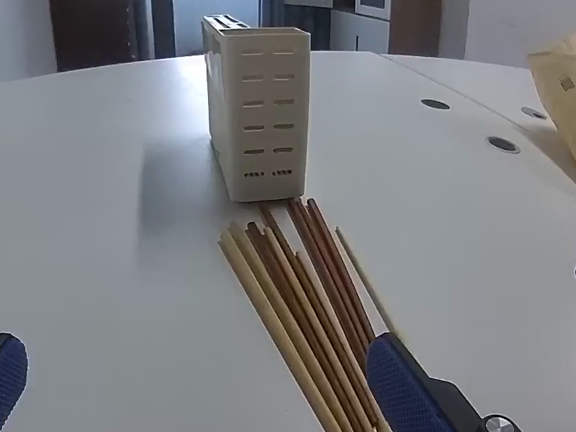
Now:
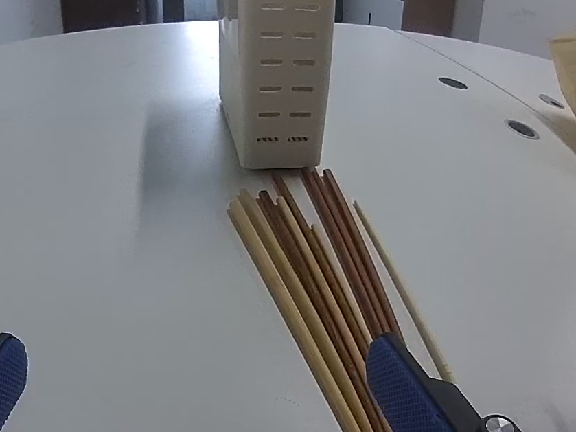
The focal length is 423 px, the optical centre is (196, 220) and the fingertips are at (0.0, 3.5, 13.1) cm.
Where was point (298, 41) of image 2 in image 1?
[277, 82]
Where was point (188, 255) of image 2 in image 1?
[184, 282]
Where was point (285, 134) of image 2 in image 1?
[270, 168]
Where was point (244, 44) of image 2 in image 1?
[227, 88]
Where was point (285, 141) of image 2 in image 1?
[271, 175]
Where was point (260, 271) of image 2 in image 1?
[249, 295]
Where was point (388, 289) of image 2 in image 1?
[368, 308]
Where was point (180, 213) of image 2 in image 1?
[174, 244]
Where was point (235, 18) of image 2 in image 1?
[220, 59]
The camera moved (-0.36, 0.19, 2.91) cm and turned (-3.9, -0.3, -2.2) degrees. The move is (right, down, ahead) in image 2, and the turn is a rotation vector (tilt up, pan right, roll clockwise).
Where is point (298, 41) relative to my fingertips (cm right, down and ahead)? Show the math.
In image 1: (277, 82)
Lens distortion: too large to triangulate
Depth by eye ≈ 30.2 cm
Right of the camera ≈ 7.9 cm
Down from the camera ≈ -13.9 cm
Offset = (right, down, depth) - fingertips = (7.9, -13.9, 30.2) - (0.0, 3.5, 13.1) = (7.9, -17.4, 17.1) cm
If I closed now, would that point be between the fingertips? no
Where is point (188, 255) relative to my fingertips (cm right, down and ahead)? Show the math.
In image 1: (184, 282)
Lens distortion: small
Corrected for the turn = (184, 282) rotated by (3.9, 0.3, 2.2) degrees = (184, 252)
Parallax in x = 184 - 188 = -4 px, too small to triangulate
Depth by eye ≈ 28.2 cm
Right of the camera = (x - centre x) × depth / focal length = (188 - 196) × 28.2 / 423 = -0.5 cm
Down from the camera = (y - centre y) × depth / focal length = (255 - 220) × 28.2 / 423 = 2.3 cm
Offset = (right, down, depth) - fingertips = (-0.5, 2.3, 28.2) - (0.0, 3.5, 13.1) = (-0.5, -1.2, 15.1) cm
If I closed now, would that point be between the fingertips? no
